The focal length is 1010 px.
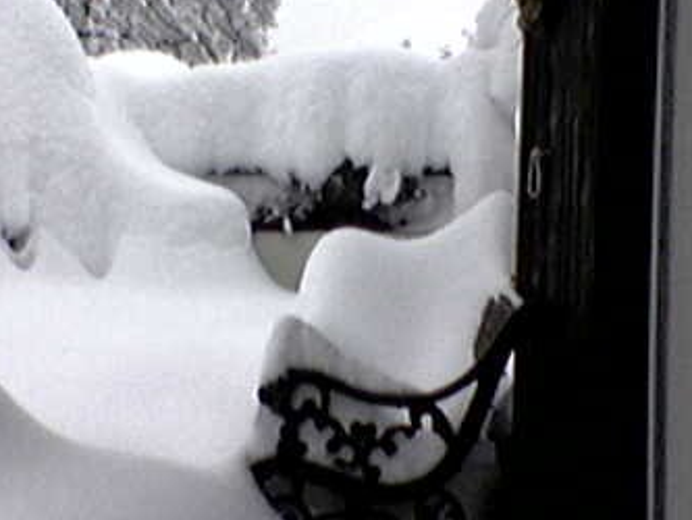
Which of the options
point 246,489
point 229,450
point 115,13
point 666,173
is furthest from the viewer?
point 115,13

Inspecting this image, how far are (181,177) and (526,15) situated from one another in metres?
3.61

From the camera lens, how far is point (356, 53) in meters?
5.52

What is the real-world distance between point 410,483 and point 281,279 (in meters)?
3.95

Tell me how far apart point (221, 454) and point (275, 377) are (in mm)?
334

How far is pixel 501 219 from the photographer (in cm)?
324

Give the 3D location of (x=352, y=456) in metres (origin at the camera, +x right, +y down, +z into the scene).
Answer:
(0.01, 0.42, 2.18)

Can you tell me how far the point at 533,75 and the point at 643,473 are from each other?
1.28 metres

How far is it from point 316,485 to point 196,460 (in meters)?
0.28

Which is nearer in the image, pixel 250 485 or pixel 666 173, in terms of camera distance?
pixel 666 173

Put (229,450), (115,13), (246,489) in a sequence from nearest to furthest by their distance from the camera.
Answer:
(246,489), (229,450), (115,13)

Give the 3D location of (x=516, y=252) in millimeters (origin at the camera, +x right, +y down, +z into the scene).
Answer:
(477, -22, 2887)

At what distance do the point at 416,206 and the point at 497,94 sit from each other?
1041 mm

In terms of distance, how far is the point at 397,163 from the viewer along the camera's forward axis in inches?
215

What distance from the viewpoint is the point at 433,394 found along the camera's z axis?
2.06 metres

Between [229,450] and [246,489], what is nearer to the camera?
[246,489]

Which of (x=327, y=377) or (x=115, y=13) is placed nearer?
(x=327, y=377)

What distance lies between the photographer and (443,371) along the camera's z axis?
2.77 m

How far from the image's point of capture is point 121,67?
651 cm

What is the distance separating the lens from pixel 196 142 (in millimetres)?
6075

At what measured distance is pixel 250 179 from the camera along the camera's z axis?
600 centimetres

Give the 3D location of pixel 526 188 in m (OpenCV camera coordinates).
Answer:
(0.46, -0.18, 2.61)

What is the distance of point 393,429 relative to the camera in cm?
205
